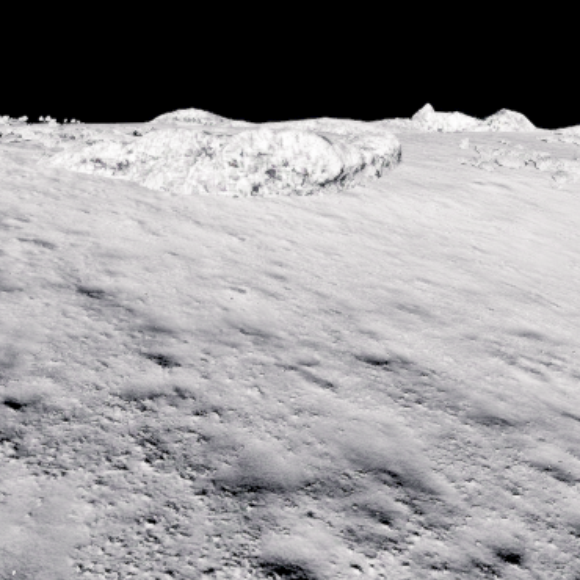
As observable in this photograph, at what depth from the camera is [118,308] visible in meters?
9.86

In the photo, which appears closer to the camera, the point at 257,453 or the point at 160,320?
the point at 257,453

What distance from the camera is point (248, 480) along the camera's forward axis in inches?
230

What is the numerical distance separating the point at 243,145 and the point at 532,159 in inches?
707

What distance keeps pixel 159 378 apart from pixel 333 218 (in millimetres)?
11375

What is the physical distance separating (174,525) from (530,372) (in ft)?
24.1

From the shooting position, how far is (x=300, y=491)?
19.0 feet

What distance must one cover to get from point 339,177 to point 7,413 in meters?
15.7

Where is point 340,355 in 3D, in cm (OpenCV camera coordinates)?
(95, 113, 918)

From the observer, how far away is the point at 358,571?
4.89m

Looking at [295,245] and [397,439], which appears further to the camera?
[295,245]

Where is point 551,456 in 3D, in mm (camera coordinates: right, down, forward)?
(3735, 2347, 7141)

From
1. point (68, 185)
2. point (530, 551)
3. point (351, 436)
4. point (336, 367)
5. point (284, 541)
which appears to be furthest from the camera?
point (68, 185)

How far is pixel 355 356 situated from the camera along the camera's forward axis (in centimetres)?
921

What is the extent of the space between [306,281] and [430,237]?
21.5 ft

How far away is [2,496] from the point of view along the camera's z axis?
5204 millimetres

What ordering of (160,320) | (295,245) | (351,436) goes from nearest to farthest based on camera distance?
(351,436) < (160,320) < (295,245)

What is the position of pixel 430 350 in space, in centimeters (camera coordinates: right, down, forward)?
(280, 115, 988)

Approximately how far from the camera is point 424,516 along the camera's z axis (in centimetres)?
567

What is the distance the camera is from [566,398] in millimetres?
8889

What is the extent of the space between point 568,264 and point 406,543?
1401 centimetres

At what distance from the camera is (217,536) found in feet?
16.5

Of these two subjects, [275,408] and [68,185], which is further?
[68,185]
